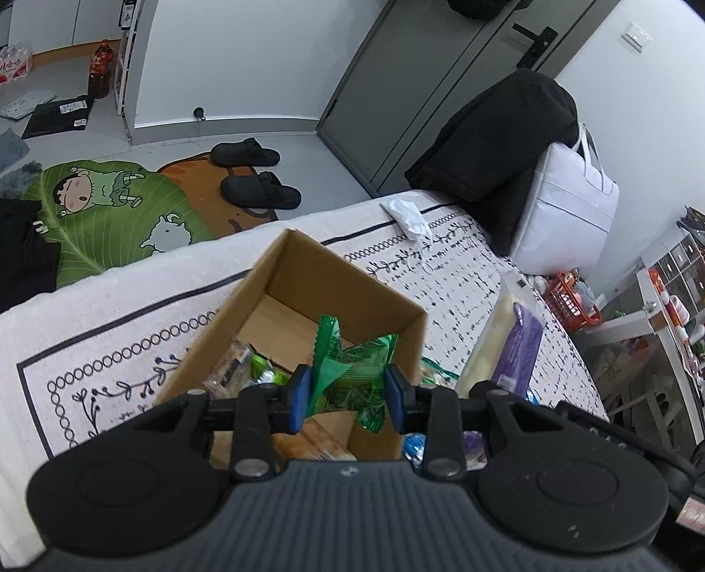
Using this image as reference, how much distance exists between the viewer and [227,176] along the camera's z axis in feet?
3.42

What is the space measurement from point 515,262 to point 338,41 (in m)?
1.17

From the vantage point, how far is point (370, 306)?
310mm

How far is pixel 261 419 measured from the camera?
7.9 cm

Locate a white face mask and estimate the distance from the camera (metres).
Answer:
[410, 215], 0.482 metres

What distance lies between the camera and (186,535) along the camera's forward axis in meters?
0.04

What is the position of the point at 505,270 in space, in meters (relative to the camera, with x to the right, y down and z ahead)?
(0.296, -0.041, 0.569)

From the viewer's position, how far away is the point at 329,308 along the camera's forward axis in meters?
0.33

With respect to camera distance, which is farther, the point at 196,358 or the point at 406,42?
the point at 406,42

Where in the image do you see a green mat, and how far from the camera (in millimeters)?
(110, 210), 749 millimeters

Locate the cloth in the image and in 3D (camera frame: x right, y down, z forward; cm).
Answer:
(132, 317), at (-20.0, 2.2, 25.5)

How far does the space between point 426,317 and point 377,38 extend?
1.39m

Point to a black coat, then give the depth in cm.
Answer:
(498, 145), 52.2 cm

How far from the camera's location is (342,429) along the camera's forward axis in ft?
0.95

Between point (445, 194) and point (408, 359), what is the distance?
47.7 cm

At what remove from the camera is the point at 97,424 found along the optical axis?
0.19m

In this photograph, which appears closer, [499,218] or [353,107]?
[499,218]

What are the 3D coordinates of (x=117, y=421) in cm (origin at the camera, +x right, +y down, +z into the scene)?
(-19.2, 10.7, 20.6)

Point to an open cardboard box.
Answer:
(291, 264)

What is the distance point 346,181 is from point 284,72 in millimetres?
556

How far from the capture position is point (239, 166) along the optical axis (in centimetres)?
109.1

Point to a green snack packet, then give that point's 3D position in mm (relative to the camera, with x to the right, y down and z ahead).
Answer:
(348, 365), at (0, 31, 136)

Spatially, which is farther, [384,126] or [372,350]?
[384,126]
